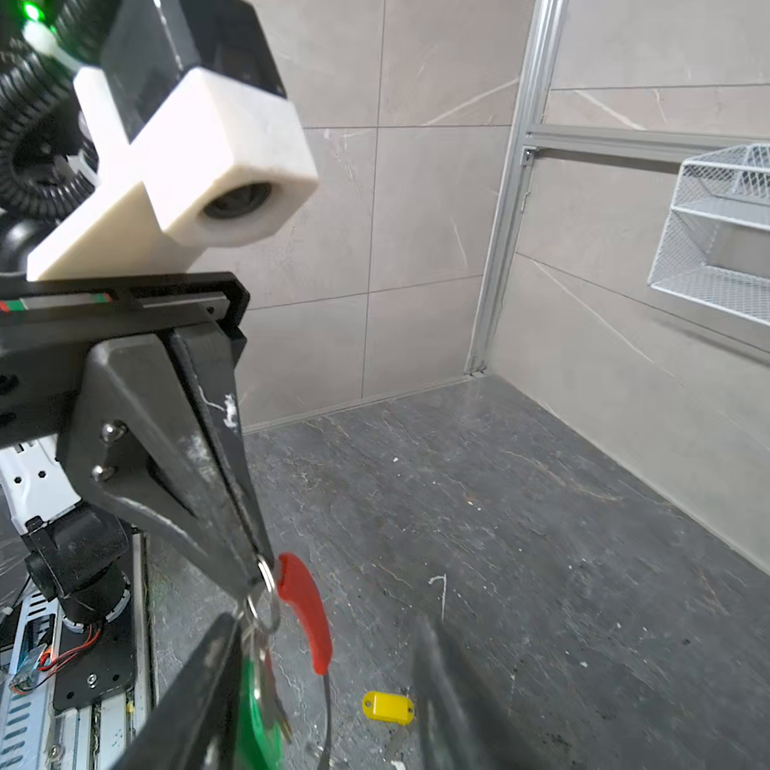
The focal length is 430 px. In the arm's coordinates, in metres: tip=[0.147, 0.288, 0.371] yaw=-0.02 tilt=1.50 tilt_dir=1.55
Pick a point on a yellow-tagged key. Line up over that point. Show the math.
Yellow-tagged key: at (387, 707)
Spot straight below the gripper: below the picture
Error right in the picture: about 0.071 m
Error up in the picture: about 0.148 m
Picture right, in the arm's axes = (cos(yaw), sin(yaw)) = (cos(-0.02), sin(-0.02)) = (1.000, -0.020)
Picture up, in the arm's axes = (-sin(yaw), cos(yaw)) = (0.020, 1.000)
Move = error right * picture right + error up * picture up = 0.071 * (1.000, -0.020) + 0.148 * (0.020, 1.000) = (0.074, 0.147) m
New position = tip + move = (0.147, 0.288) + (0.074, 0.147) = (0.221, 0.435) m
Length of the move = sqrt(0.074^2 + 0.147^2) = 0.165 m
Already lined up (within 0.02 m)? 0.165 >= 0.02, so no
